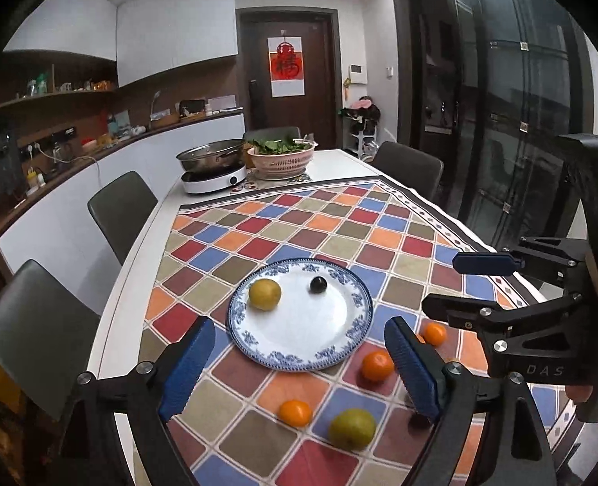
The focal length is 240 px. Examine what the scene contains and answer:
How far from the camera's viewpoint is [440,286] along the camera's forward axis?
37.3cm

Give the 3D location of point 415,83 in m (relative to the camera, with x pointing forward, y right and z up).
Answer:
(1.489, 0.951, 1.329)

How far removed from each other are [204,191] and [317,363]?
0.681 meters

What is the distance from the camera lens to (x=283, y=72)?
6.336ft

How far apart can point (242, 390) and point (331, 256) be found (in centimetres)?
29.6

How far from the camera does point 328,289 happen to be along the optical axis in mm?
385

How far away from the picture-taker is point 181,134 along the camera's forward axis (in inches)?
64.04

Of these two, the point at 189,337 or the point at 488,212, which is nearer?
the point at 189,337

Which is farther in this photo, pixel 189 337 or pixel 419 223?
pixel 419 223

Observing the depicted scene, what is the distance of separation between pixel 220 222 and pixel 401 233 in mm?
453

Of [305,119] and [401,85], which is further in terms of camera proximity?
[305,119]

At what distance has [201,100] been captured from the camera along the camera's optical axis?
171.6cm

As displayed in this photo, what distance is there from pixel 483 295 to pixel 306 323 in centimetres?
33.1

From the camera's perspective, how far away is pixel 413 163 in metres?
0.798

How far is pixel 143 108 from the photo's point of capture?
1.581 metres

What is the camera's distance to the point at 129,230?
0.723 m

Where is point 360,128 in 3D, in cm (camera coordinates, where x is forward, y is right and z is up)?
(200.9, 57.1, 107.6)

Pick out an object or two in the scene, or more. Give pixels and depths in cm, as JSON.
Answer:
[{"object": "steel pot", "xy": [211, 158], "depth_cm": 72.2}, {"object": "white hotplate", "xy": [213, 179], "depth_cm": 74.5}, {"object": "red poster", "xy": [286, 67], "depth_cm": 190.7}, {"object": "worktop", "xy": [334, 165], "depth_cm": 98.7}]
